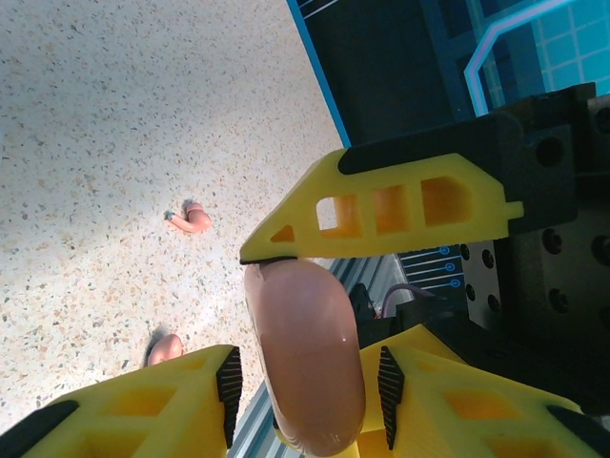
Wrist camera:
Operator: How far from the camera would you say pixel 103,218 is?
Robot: About 22.1 centimeters.
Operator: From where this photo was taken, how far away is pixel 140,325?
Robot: It's roughly 22.6 centimeters from the lens.
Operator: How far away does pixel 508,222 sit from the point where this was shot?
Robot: Around 7.7 centimeters.
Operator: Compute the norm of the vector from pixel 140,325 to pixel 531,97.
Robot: Around 22.7 centimeters, point to point.
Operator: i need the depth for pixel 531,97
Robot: The depth is 9.7 centimeters.
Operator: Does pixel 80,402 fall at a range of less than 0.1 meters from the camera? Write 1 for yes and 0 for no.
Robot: 1
